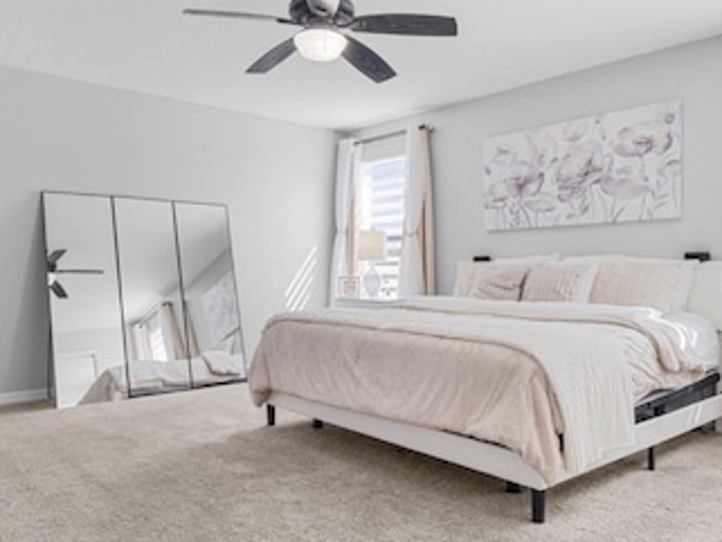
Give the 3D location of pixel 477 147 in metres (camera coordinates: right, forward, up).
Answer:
(0.94, 5.29, 1.01)

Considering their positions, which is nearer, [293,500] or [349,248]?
[293,500]

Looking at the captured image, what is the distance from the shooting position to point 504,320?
3.33 meters

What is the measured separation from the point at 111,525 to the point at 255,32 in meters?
2.79

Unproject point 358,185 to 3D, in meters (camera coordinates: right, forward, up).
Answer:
(-0.04, 6.33, 0.85)

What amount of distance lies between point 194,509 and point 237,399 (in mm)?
2113

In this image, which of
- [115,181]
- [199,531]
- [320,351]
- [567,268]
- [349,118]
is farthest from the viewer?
[349,118]

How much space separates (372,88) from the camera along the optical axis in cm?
496

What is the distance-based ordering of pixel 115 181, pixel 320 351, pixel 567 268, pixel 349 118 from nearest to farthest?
1. pixel 320 351
2. pixel 567 268
3. pixel 115 181
4. pixel 349 118

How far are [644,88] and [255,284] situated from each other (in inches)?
138

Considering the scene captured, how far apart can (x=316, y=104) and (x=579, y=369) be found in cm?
366

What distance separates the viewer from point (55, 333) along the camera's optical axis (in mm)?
4342

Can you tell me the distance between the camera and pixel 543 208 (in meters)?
4.81

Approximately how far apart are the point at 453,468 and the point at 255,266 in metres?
3.33

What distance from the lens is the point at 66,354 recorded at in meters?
4.34

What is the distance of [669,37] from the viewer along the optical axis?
13.2 ft

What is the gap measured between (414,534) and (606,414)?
3.03ft

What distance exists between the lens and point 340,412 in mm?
3233

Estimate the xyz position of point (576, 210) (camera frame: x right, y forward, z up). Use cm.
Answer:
(152, 462, 43)

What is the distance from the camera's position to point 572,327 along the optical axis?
304 centimetres

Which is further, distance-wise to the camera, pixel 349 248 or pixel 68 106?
pixel 349 248

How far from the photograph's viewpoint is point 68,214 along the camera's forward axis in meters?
4.58
